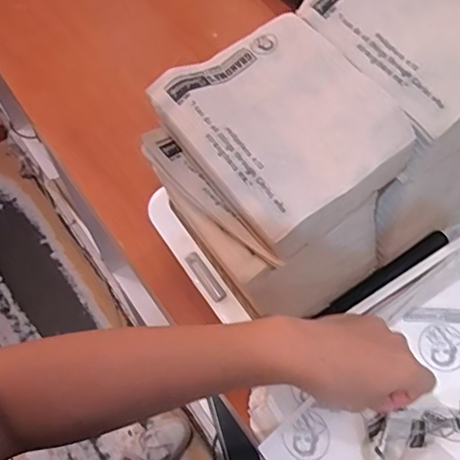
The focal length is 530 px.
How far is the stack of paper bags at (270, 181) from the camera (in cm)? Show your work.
Endpoints: (171, 68), (344, 293)
Actual span ≈ 22.8 cm
Apparent span = √((344 − 171)² + (293 − 68)²) = 284 px
Distance from the camera = focal length × actual span ÷ apparent span = 530 × 22.8 ÷ 284 = 42.5 cm
